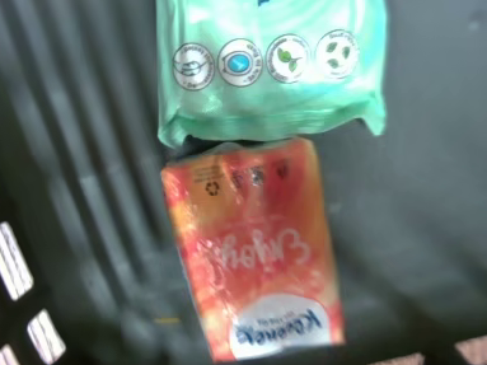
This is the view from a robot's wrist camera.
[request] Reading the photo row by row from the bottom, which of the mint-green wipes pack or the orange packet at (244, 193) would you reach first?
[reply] The orange packet.
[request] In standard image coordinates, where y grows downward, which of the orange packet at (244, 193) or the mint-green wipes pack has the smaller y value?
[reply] The mint-green wipes pack.
